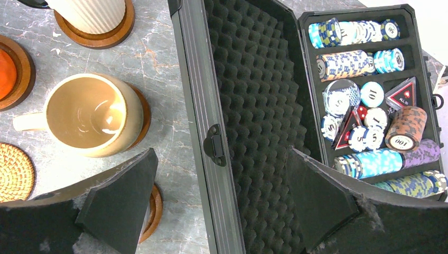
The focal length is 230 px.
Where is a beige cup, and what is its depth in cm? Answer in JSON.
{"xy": [91, 117], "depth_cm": 30.8}
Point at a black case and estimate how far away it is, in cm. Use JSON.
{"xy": [227, 238], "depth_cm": 18.5}
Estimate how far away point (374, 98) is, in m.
0.352
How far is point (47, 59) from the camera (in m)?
0.331
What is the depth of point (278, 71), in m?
0.311
